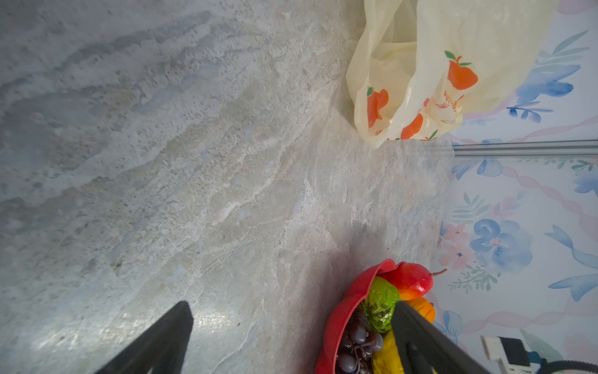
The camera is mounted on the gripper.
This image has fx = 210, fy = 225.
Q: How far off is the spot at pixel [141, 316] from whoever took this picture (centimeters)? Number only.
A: 13.7
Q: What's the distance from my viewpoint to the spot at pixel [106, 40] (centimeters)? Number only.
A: 11.2
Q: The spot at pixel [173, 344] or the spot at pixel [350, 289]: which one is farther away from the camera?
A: spot at pixel [350, 289]
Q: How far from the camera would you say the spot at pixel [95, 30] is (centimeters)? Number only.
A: 10.9
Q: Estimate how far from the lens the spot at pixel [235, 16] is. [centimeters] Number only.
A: 15.7
